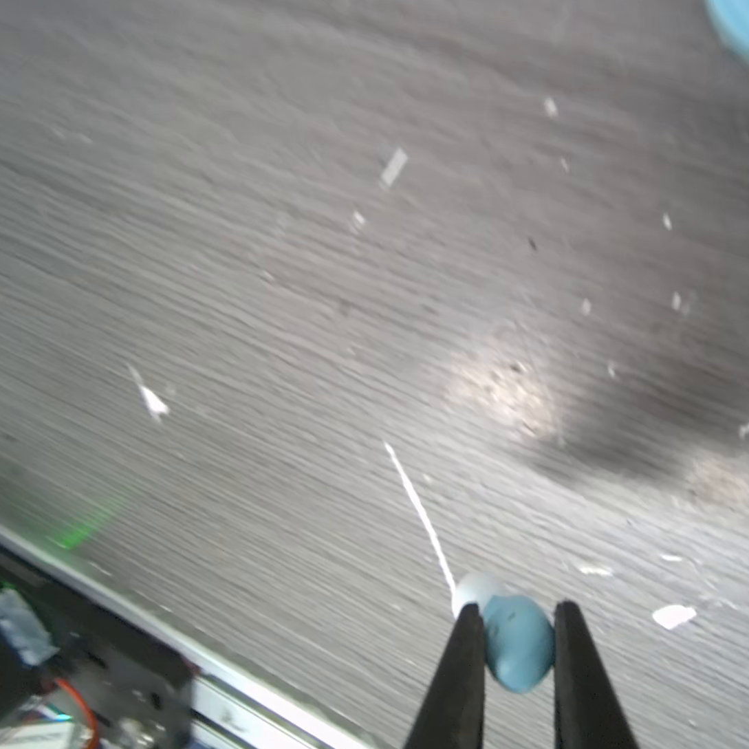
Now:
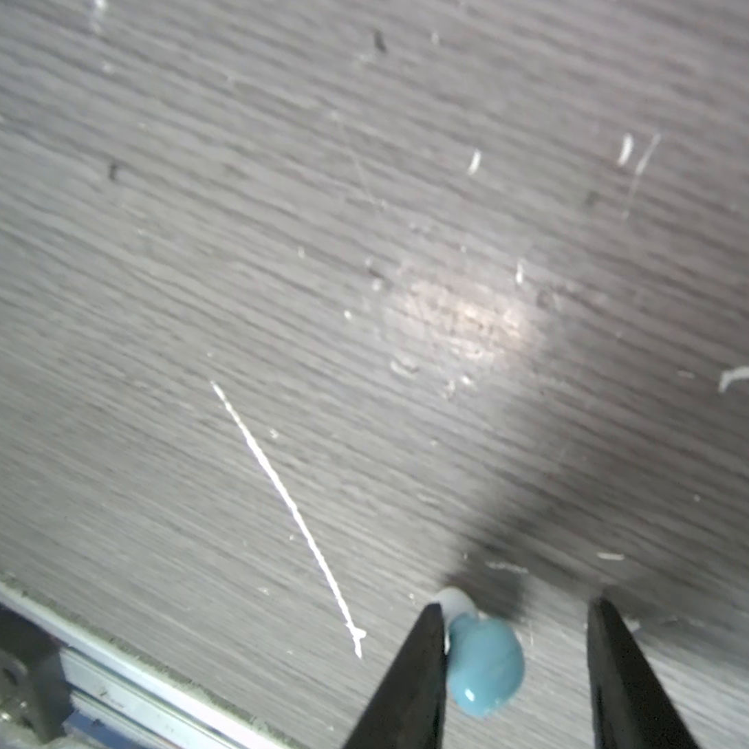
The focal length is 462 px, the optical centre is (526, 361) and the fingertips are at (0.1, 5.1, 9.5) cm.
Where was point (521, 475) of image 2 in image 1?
[607, 500]
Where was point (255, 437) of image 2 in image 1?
[412, 481]
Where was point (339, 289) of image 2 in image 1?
[489, 379]
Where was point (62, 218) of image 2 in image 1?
[298, 336]
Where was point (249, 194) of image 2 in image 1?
[436, 322]
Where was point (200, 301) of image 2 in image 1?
[388, 388]
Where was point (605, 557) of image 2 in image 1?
[669, 559]
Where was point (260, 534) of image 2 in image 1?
[401, 558]
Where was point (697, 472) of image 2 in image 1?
[730, 494]
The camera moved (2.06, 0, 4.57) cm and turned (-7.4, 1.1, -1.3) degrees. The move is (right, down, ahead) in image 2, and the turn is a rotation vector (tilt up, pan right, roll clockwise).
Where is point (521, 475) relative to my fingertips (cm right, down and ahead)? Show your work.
In image 1: (607, 500)
Lens distortion: small
With the camera's turn undone = (607, 500) rotated by (7.4, -1.1, 1.3) degrees = (593, 438)
Parallax in x = 593 - 521 = 72 px
Pixels from centre = 593 - 526 = 67 px
Depth = (focal length * move right - pixels from centre * move ahead) / parallax = (462 * 2.06 - 67 * 4.57) / 72 = (951.72 - 306.19) / 72 = 645.53 / 72 = 9.0 cm
Right of the camera = (x - centre x) * depth / focal length = (521 - 526) * 9.0 / 462 = -0.1 cm
Down from the camera = (y - centre y) * depth / focal length = (475 - 361) * 9.0 / 462 = 2.2 cm
From the fingertips = (right, down, depth) - fingertips = (-0.1, 2.2, 9.0) - (0.1, 5.1, 9.5) = (-0.2, -2.9, -0.5) cm
Between the fingers? no
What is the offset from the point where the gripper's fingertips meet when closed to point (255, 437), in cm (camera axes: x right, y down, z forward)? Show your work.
In image 1: (412, 481)
Lens distortion: small
With the camera's turn undone = (412, 481) rotated by (7.4, -1.1, 1.3) degrees = (403, 417)
Parallax in x = 403 - 255 = 148 px
Pixels from centre = 403 - 526 = -123 px
Depth = (focal length * move right - pixels from centre * move ahead) / parallax = (462 * 2.06 - (-123) * 4.57) / 148 = (951.72 - (-562.11)) / 148 = 1513.83 / 148 = 10.2 cm
Right of the camera = (x - centre x) * depth / focal length = (255 - 526) * 10.2 / 462 = -6.0 cm
Down from the camera = (y - centre y) * depth / focal length = (437 - 361) * 10.2 / 462 = 1.7 cm
From the fingertips = (right, down, depth) - fingertips = (-6.0, 1.7, 10.2) - (0.1, 5.1, 9.5) = (-6.1, -3.4, 0.7) cm
Between the fingers? no
